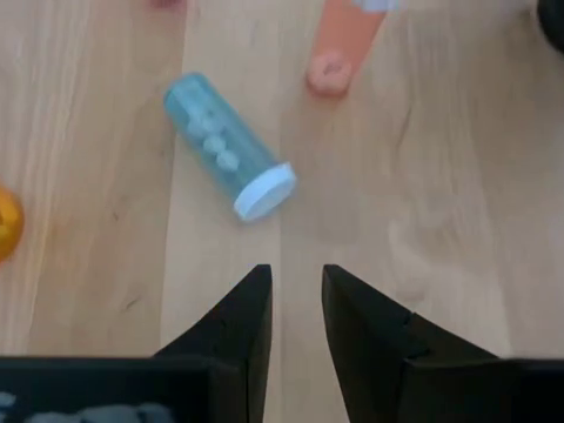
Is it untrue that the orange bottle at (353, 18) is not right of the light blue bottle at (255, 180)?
Yes
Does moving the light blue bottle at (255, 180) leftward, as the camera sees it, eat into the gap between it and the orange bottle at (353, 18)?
No
